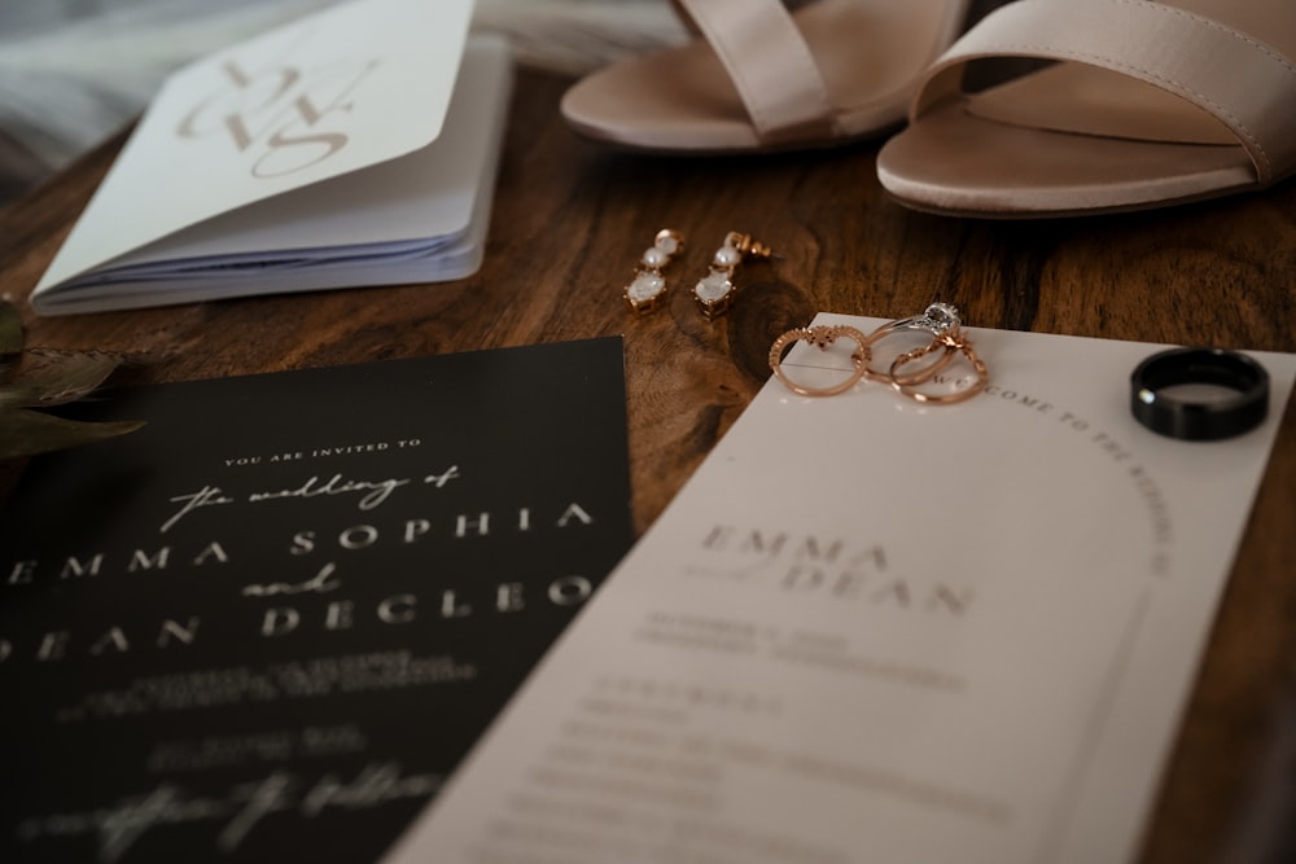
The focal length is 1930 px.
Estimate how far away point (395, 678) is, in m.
0.31
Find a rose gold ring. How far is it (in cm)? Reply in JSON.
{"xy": [821, 343], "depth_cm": 36.8}
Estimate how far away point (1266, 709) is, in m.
0.28
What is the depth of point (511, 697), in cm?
30.2
